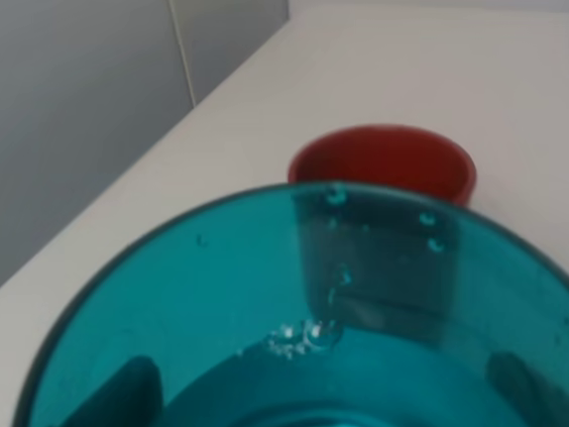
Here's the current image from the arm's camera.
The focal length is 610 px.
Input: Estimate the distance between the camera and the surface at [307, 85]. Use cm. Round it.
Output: Roughly 53 cm
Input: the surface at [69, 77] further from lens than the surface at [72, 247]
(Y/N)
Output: Y
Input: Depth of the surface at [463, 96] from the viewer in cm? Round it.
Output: Roughly 49 cm
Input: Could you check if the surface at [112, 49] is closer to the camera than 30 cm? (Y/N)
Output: N
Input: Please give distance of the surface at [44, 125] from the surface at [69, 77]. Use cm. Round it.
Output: Roughly 4 cm
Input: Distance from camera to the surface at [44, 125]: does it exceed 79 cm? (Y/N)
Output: N
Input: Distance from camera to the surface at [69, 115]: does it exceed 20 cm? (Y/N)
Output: Y
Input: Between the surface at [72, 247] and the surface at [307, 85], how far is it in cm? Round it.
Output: Roughly 25 cm
